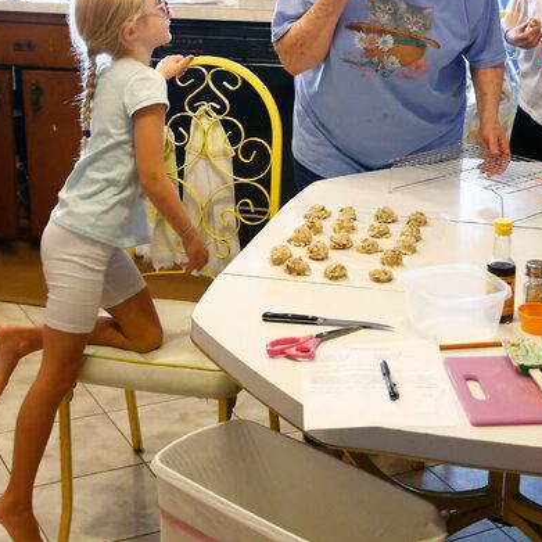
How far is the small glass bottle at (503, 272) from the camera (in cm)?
171.3
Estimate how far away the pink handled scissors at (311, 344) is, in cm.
154.8
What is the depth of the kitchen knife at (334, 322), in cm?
164.4
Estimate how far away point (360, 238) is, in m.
1.936
